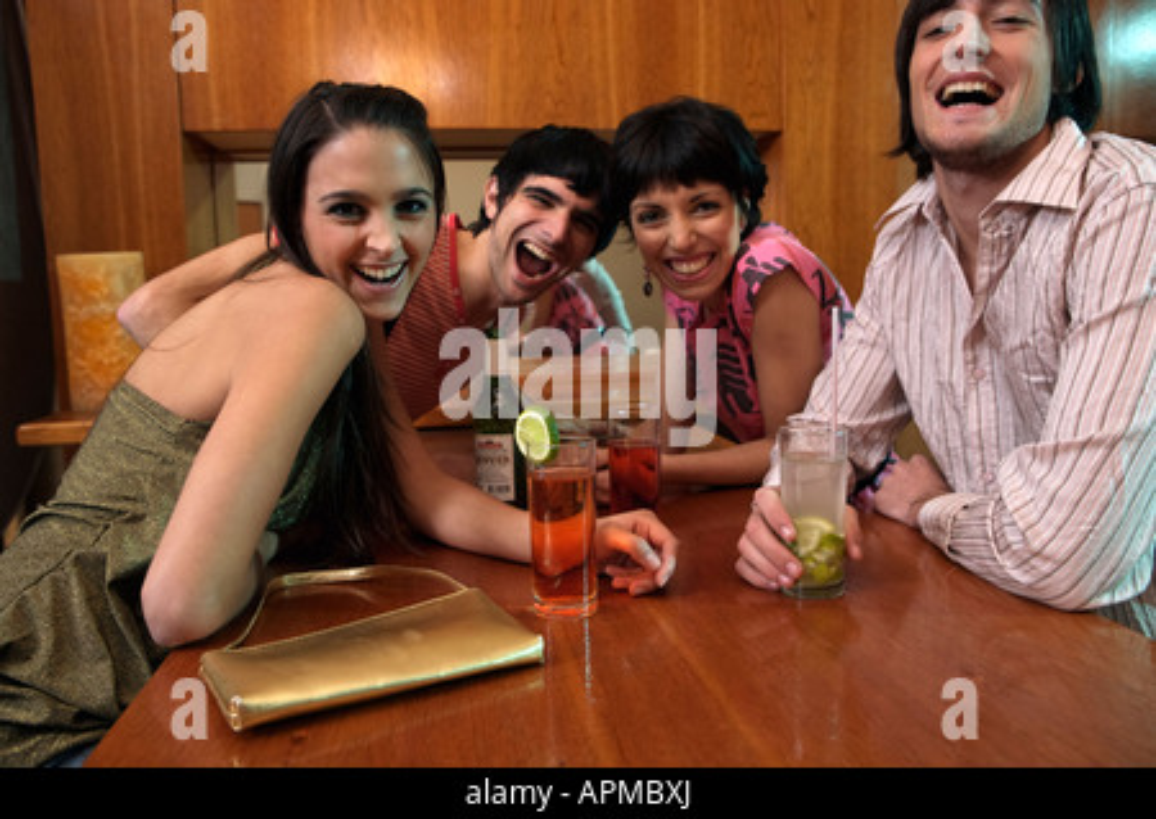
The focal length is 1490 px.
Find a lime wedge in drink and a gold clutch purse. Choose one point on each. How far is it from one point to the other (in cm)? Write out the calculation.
Lime wedge in drink: at (818, 550), depth ≈ 119.9 cm
Gold clutch purse: at (366, 650), depth ≈ 104.3 cm
Offset across the image ≈ 34.7 cm
Depth offset = 119.9 - 104.3 = 15.6 cm
Total distance = sqrt(offset across the image^2 + depth offset^2) = sqrt(34.7^2 + 15.6^2) = 38.0 cm
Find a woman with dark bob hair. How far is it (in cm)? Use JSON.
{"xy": [723, 278], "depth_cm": 189.3}
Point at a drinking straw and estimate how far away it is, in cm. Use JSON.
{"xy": [833, 370], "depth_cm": 135.5}
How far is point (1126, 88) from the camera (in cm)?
264.7
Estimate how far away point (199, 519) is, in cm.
113.8
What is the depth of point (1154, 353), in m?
1.263
